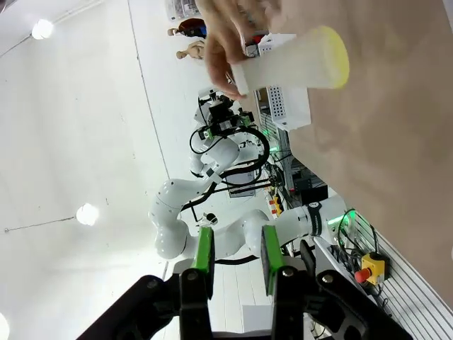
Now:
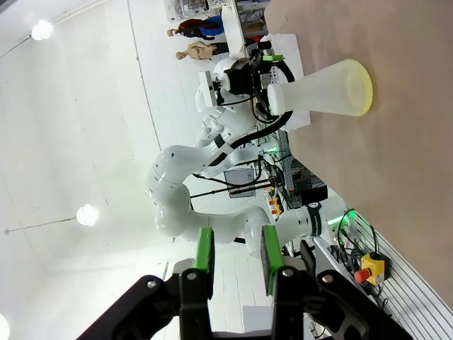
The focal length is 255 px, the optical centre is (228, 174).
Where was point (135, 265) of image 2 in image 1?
[135, 265]
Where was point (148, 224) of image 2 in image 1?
[148, 223]
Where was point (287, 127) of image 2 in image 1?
[288, 126]
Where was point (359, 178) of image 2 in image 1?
[360, 178]
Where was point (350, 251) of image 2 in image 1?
[350, 251]
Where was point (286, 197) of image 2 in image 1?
[286, 196]
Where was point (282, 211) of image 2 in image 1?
[282, 210]
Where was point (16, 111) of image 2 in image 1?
[16, 110]
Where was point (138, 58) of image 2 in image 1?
[138, 57]
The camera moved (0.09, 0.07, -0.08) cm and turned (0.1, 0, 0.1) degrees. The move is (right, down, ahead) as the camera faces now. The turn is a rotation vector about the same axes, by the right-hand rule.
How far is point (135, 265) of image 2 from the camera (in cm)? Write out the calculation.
In image 1: (135, 265)
Lens distortion: too large to triangulate
Estimated depth ≈ 366.1 cm
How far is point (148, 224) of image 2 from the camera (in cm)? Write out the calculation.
In image 1: (148, 223)
Lens distortion: small
Corrected for the turn = (148, 223) rotated by (-0.1, 0, -0.1) degrees = (148, 224)
Shift in x = 148 - 148 = 0 px, too small to triangulate
Estimated depth ≈ 491.8 cm
